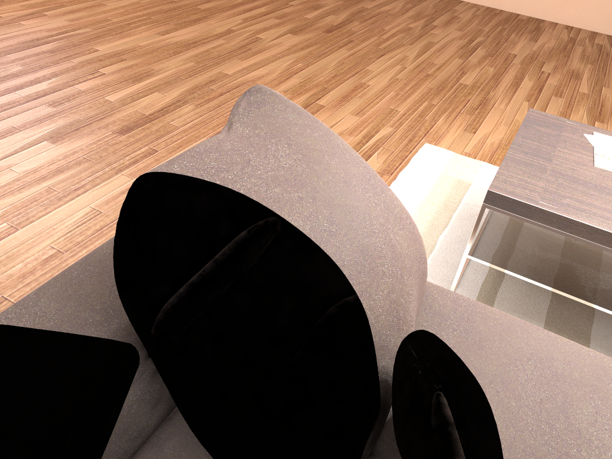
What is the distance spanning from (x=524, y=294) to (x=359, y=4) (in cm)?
446

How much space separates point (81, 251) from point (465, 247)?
1672 mm

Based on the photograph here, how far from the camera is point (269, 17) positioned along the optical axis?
4996mm

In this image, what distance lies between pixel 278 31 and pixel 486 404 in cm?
436

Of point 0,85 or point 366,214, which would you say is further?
point 0,85

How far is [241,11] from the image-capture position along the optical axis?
505cm

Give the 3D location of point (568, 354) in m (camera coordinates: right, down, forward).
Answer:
(0.61, 0.29, 1.23)

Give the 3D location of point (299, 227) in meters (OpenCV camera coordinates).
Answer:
(-0.01, 0.00, 0.87)

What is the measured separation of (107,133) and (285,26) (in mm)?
2495

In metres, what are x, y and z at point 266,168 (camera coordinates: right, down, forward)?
(-0.07, -0.11, 0.95)

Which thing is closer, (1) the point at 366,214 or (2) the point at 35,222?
(1) the point at 366,214

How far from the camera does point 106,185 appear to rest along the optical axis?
253 cm

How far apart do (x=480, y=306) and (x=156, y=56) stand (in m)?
3.33

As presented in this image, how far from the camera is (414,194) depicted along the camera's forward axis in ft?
9.05

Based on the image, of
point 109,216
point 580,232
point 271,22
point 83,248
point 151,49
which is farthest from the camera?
point 271,22

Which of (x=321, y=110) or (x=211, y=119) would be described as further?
(x=321, y=110)

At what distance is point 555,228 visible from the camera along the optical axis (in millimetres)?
1736

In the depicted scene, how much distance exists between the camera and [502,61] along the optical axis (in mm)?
4715

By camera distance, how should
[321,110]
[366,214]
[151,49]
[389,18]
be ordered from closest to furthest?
[366,214] < [321,110] < [151,49] < [389,18]

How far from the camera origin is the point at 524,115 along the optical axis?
379 cm

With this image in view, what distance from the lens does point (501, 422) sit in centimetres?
103

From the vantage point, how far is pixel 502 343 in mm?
1221

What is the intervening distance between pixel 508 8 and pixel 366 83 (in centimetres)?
339
